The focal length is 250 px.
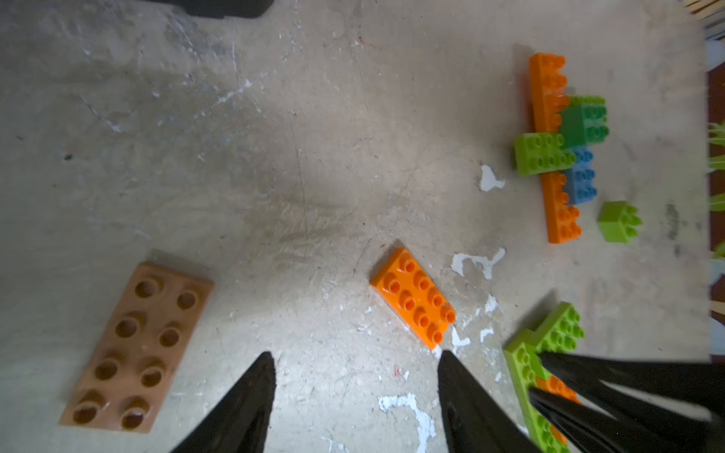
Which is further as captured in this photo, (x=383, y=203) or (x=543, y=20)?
(x=543, y=20)

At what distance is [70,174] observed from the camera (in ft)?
0.36

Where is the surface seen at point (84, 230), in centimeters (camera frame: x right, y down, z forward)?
(-12.0, 0.3, 11.1)

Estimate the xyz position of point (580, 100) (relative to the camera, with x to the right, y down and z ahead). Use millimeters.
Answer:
(199, -102, 228)

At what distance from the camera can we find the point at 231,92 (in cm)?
13.6

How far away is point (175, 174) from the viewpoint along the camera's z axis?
0.408ft

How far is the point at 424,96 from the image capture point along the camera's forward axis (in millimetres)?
189

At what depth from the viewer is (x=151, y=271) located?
4.42 inches

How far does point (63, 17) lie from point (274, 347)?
0.17 m

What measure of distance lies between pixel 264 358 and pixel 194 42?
14.6 cm

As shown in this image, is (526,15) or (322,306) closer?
(322,306)

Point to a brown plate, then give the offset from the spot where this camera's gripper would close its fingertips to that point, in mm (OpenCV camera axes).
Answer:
[137, 348], offset (-96, 1, 14)

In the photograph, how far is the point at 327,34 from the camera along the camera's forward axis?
0.16 m

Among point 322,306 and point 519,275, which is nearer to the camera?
point 322,306

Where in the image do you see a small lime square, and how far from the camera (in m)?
(620,222), 0.270 m

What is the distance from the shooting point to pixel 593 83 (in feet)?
0.95

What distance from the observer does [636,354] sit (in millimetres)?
317

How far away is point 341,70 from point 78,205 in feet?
0.49

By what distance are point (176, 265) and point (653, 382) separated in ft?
0.73
